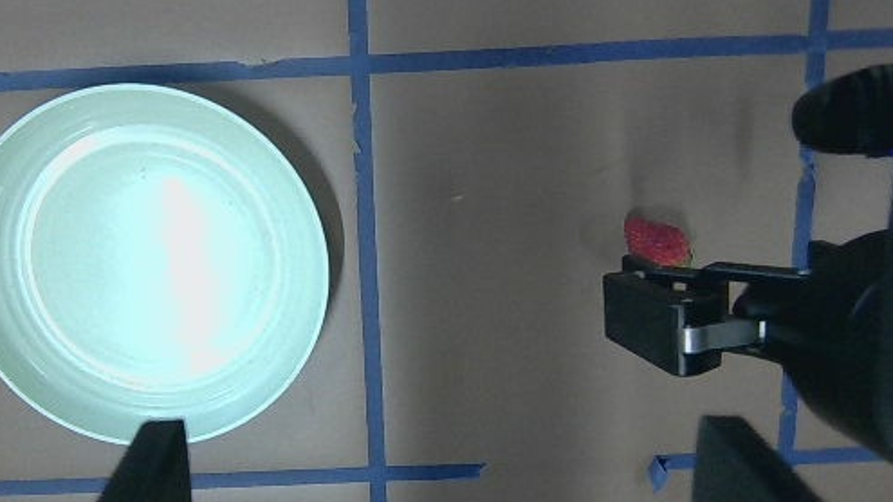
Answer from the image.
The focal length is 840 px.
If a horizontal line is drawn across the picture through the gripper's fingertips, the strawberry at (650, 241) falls above it.
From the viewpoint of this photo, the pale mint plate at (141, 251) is 0.459 meters away.
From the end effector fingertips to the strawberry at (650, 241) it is 0.312 meters.
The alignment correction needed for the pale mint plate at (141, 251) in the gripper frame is 0.147 meters to the left and 0.031 meters down.
